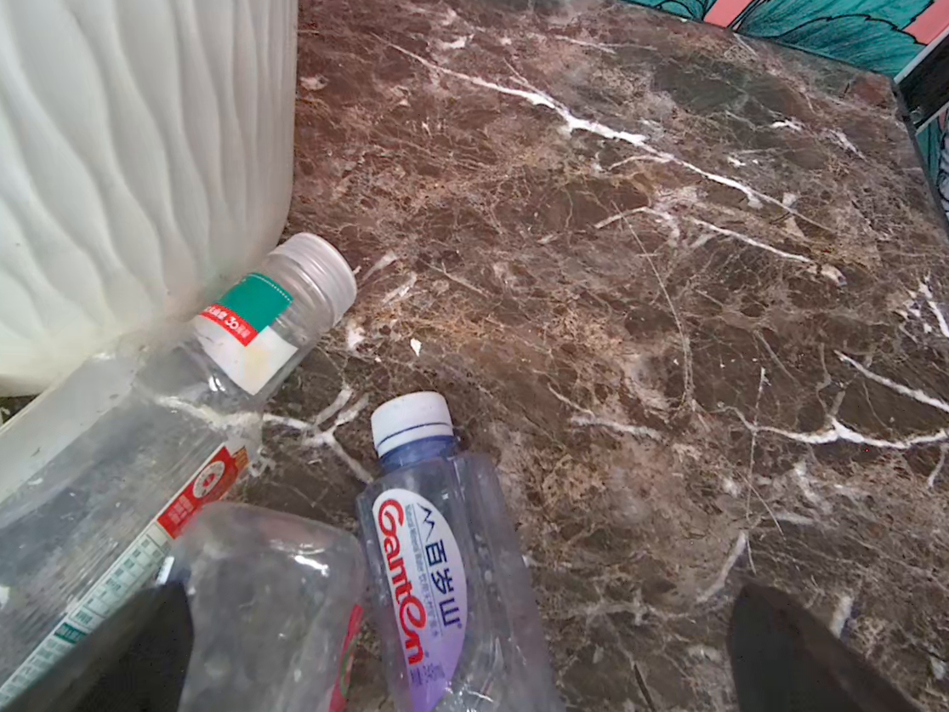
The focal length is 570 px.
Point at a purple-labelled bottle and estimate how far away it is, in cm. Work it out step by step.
Location: (454, 602)
Endpoints: (377, 622), (529, 579)
Size in the image = sqrt((529 - 377)**2 + (622 - 579)**2) = 158 px
Real size ~ 5.3 cm
Distance from the camera = focal length * real size / size in the image = 570 * 5.3 / 158 = 19.1 cm
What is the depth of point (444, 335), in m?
0.291
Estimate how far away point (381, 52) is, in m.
0.381
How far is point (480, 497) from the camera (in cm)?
20.5
